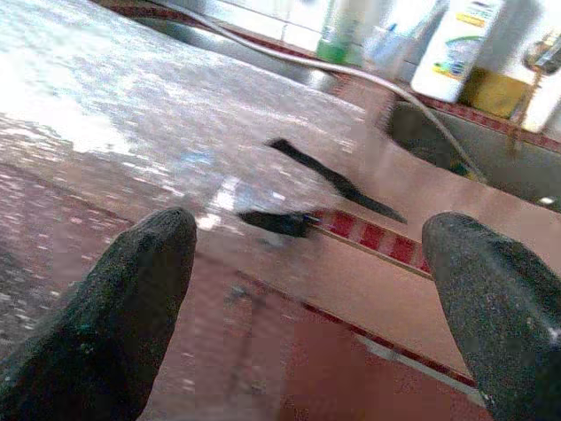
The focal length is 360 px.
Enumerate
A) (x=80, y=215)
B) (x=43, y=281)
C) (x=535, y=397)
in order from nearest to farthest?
(x=535, y=397) → (x=80, y=215) → (x=43, y=281)

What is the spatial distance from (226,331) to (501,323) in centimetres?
22.6

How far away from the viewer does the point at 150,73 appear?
0.905 ft

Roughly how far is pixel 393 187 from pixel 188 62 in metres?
0.204

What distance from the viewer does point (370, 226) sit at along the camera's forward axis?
0.223m

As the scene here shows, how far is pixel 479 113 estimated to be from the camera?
24.37 inches

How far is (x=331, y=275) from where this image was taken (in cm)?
23.1

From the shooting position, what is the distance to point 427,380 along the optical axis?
1.084ft

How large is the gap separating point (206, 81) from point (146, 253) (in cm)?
24.5

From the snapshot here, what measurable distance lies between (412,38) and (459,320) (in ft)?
2.068

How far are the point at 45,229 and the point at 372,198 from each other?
9.90 inches

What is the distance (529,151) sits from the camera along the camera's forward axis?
0.594 meters

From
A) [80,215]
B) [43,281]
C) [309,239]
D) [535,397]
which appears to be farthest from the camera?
[43,281]

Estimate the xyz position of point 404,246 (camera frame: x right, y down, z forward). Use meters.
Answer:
(0.075, 0.022, 0.219)

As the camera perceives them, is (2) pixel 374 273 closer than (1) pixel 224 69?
Yes

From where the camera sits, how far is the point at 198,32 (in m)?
0.690

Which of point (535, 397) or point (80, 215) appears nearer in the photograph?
point (535, 397)

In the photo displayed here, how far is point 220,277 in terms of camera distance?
24.5 centimetres

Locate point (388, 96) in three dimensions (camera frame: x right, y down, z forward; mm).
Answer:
(166, -176, 546)

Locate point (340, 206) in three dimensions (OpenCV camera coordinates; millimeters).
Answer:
(37, -2, 220)

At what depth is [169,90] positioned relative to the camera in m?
0.261

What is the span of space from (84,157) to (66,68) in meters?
0.078
